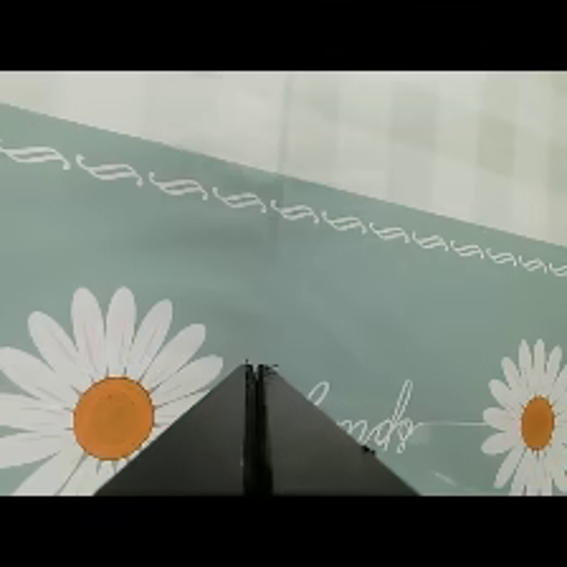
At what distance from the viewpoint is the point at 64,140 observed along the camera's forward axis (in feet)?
0.895

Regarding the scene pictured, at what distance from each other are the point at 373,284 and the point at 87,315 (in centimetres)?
17.1

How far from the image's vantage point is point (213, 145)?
31.1 cm

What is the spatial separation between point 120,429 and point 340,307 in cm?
14.1

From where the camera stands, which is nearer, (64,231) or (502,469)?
(64,231)

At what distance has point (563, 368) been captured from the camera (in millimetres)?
455

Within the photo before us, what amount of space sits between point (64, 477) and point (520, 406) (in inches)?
12.31

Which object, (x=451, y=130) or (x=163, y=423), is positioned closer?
(x=163, y=423)

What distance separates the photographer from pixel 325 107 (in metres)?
0.348

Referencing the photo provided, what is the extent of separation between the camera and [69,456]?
27.0 centimetres

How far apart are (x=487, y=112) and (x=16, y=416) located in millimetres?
353

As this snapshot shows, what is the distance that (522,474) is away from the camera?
42.8 centimetres

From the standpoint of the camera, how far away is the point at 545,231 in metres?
0.450

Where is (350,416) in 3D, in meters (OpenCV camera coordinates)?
(0.050, 0.071, 0.351)

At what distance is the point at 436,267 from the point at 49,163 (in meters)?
0.243

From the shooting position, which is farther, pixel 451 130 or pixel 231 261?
pixel 451 130

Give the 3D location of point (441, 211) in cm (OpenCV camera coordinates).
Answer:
(11.5, -5.3, 39.5)

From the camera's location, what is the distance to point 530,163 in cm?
44.3

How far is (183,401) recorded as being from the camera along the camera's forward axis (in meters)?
0.298

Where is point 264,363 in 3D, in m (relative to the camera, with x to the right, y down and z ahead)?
(0.000, 0.037, 0.323)
